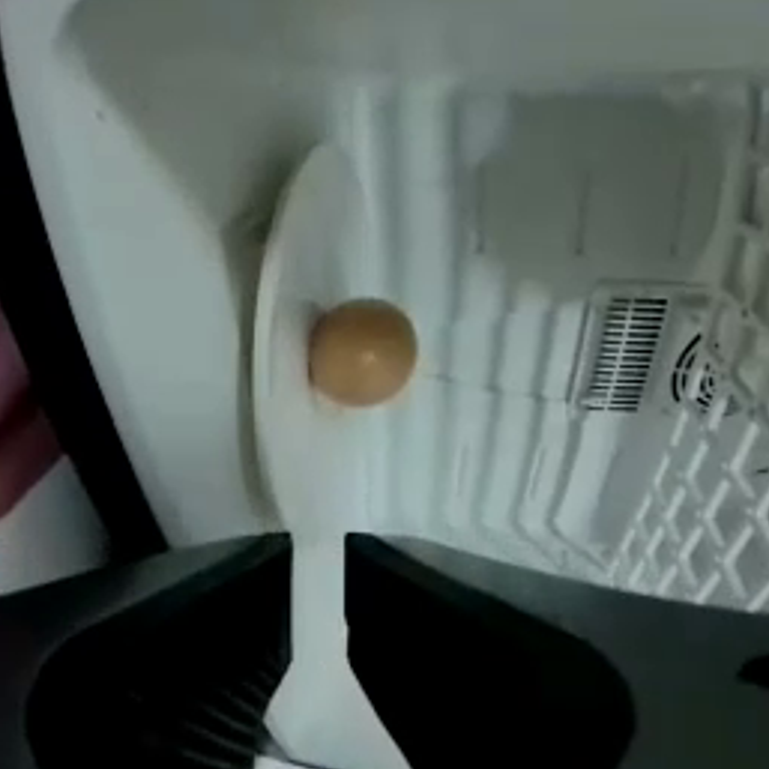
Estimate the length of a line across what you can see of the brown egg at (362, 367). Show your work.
Physical size ≈ 3.7 cm
Endpoints: (362, 300), (362, 408)
Size in the image = 408 − 300 = 108 px
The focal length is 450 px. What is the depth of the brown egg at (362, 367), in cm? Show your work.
Depth = focal length × physical size ÷ size in the image = 450 × 3.7 ÷ 108 = 15.4 cm
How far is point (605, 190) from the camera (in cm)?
22.1
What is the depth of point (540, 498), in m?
0.331
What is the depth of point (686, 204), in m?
0.211
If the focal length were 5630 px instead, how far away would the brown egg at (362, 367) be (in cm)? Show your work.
Depth = focal length × physical size ÷ size in the image = 5630 × 3.7 ÷ 108 = 192.9 cm
